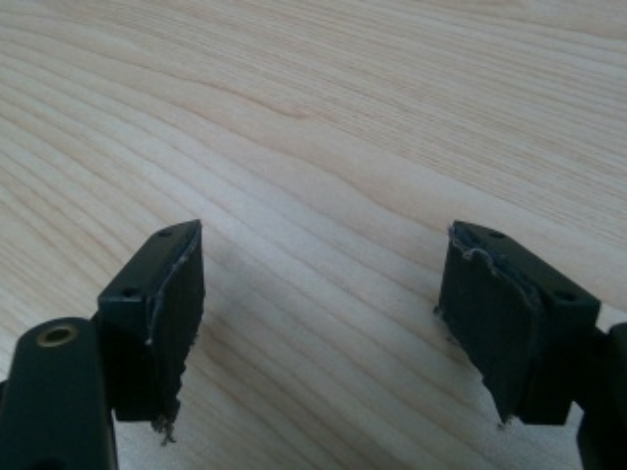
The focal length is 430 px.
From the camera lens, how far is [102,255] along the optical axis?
0.118 meters

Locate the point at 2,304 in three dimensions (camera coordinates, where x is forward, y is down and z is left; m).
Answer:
(0.111, 0.019, 0.086)

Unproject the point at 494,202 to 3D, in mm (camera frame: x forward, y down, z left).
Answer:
(125, -9, -51)

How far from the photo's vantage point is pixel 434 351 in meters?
0.104

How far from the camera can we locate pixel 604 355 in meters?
0.064

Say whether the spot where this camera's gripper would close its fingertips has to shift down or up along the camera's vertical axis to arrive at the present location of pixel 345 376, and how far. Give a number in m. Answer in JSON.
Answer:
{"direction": "down", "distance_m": 0.025}

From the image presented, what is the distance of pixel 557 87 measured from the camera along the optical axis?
148mm

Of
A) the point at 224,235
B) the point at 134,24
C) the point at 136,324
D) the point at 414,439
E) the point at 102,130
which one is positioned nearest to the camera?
the point at 136,324

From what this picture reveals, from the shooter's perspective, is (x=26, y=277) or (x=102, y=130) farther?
(x=102, y=130)

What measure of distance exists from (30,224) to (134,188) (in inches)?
1.30

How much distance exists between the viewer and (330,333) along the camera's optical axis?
4.19 inches

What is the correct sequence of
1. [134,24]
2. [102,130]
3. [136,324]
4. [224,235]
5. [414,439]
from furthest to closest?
[134,24] → [102,130] → [224,235] → [414,439] → [136,324]

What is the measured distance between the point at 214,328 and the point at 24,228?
2.75 inches

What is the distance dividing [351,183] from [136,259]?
72 mm

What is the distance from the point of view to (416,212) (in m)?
0.124

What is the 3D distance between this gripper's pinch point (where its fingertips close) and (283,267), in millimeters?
9

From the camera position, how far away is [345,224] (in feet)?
0.401

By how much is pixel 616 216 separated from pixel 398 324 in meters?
0.069

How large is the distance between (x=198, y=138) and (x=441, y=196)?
0.260 feet

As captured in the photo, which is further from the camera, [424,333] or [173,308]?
[424,333]

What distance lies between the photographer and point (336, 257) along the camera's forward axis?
0.384 feet

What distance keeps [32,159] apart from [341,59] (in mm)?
114

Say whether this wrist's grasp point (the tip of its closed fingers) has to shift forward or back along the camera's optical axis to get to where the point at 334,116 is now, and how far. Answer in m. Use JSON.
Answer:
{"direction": "forward", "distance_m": 0.031}

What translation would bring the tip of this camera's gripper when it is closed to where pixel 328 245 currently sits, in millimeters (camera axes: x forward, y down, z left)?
(6, -6, -4)

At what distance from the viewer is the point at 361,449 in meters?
0.094

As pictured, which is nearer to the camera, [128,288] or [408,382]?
[128,288]

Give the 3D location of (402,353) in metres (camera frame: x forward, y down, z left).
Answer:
(0.104, 0.029, -0.021)
